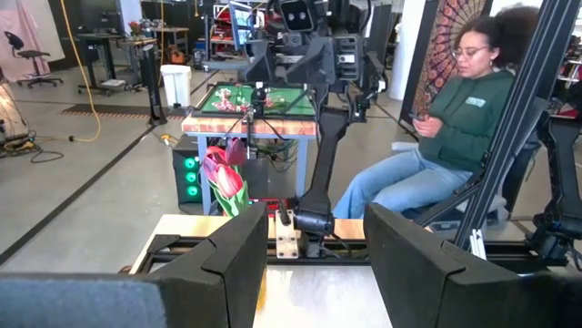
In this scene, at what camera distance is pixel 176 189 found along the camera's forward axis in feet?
8.406

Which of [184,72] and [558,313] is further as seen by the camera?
[184,72]

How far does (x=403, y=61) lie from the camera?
467.5 cm

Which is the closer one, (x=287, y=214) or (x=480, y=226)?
(x=480, y=226)

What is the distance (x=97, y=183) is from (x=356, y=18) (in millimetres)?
2796

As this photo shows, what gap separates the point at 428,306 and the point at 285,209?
787mm

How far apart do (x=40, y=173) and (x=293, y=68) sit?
3260 mm

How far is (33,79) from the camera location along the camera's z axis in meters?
5.019

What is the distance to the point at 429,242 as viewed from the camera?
73 millimetres

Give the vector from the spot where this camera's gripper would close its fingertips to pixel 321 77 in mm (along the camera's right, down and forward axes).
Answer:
(27, -136, 279)

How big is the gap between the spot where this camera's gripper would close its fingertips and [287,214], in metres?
0.727

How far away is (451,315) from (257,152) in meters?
2.699

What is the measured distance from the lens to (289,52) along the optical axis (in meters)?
0.422

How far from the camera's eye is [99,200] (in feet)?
7.682

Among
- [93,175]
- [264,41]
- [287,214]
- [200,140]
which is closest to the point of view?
[264,41]

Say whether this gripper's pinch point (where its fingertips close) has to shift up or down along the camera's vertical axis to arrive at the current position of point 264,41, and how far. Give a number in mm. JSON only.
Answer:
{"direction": "up", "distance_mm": 195}

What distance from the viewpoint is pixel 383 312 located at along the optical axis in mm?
584

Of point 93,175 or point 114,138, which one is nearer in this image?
point 93,175

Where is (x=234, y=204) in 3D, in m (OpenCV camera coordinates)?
(-0.085, 0.055, 0.426)

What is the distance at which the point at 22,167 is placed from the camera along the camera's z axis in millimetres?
2731

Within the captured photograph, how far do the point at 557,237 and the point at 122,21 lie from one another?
593.5 centimetres

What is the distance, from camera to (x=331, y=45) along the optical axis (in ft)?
1.203

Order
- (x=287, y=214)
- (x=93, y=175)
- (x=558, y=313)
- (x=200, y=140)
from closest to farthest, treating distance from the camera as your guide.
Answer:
(x=558, y=313) → (x=287, y=214) → (x=200, y=140) → (x=93, y=175)

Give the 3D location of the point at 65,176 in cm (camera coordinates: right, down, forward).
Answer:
(-205.0, 8.8, 263.2)

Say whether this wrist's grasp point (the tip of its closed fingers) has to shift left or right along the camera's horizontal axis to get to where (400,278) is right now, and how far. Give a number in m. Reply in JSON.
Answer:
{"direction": "right", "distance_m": 0.019}

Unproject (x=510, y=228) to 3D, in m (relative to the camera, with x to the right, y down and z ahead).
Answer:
(1.758, 0.498, 2.355)

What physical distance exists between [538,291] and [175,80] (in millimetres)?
4057
